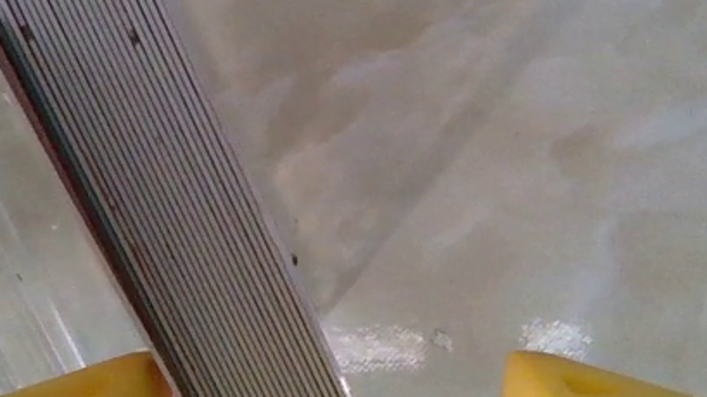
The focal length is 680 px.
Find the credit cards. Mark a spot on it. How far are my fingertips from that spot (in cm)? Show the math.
Where the fingertips would meet: at (338, 386), depth ≈ 9.3 cm
Credit cards: at (168, 209), depth ≈ 8.7 cm
Forward = object depth − fingertip depth = 8.7 − 9.3 = -0.6 cm
Right of the fingertips ≈ -2.2 cm
Down from the fingertips ≈ -2.5 cm
Distance = √(forward² + right² + down²) = √((-0.6)² + (-2.2)² + (-2.5)²) = 3.4 cm
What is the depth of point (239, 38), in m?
0.163
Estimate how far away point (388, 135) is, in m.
0.163
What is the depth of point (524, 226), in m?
0.164
